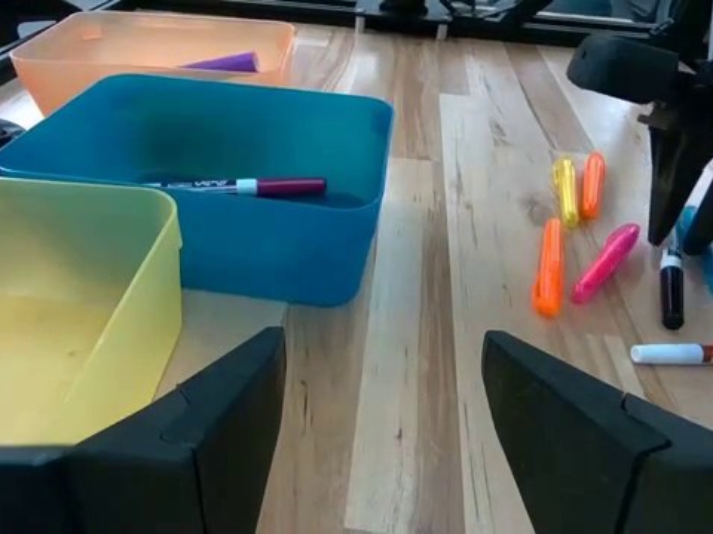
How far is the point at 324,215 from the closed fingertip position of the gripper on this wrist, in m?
0.11

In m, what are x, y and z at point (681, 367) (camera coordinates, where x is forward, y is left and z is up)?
(0.241, -0.163, -0.050)

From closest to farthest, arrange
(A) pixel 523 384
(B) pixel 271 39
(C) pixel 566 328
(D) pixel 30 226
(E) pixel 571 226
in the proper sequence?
(A) pixel 523 384, (D) pixel 30 226, (C) pixel 566 328, (E) pixel 571 226, (B) pixel 271 39

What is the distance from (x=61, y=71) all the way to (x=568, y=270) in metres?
0.36

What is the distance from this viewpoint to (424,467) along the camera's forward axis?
0.19 metres

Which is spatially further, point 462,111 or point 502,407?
point 462,111

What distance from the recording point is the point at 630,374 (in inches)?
9.31

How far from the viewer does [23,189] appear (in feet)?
0.69

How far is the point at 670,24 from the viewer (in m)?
0.63

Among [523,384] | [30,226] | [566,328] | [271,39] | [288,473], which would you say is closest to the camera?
[523,384]

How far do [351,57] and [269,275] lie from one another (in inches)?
16.23

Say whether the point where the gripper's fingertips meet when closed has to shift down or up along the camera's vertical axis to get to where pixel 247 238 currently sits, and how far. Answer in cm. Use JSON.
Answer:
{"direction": "up", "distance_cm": 3.4}

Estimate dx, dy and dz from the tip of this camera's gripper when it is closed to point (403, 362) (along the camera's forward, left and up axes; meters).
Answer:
(0.124, -0.014, -0.027)

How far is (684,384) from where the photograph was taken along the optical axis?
23.4cm

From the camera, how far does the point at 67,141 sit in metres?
0.27

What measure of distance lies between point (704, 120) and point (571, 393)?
0.26m

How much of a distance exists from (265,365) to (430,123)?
0.40m

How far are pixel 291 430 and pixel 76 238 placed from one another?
13.6 cm

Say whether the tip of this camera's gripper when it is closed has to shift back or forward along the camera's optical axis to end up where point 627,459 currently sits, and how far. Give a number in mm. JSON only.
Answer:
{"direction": "back", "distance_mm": 48}

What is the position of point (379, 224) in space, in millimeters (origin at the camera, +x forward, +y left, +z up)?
(318, -15, 28)

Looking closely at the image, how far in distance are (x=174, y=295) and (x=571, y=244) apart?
24.5 cm

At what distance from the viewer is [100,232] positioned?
0.725ft

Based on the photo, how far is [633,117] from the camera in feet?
1.58

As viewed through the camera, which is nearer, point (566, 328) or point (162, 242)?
point (162, 242)

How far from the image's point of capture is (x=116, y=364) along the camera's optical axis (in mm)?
164

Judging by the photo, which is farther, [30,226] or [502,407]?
[30,226]

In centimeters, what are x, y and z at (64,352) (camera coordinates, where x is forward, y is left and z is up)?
(22.5, 13.9, -4.1)
